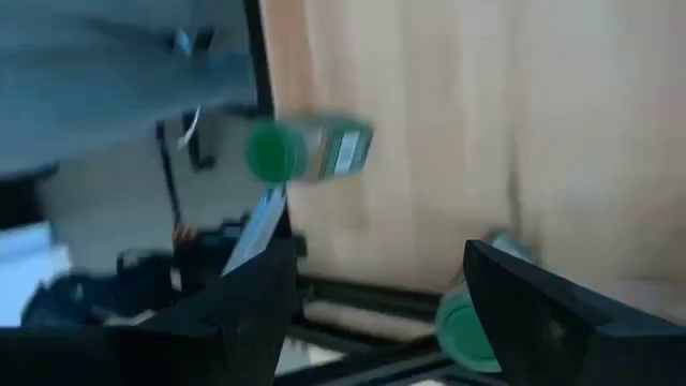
What depth does the camera see pixel (477,108) at? Round it.
25 cm.
In this picture, how far from the camera is pixel (440,123)? Round it.
27 cm.
How much more depth does pixel (288,293) have than pixel (181,333)? Round it.
4 cm.
